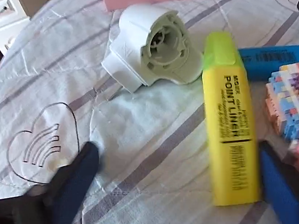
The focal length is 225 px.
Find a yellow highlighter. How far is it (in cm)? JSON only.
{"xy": [229, 120], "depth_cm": 10.4}
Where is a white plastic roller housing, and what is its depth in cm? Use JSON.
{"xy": [151, 51], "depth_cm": 13.9}
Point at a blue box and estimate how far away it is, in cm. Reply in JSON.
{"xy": [285, 58], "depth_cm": 13.9}
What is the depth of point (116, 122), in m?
0.134
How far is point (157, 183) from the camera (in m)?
0.106
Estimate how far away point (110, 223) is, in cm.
9.3
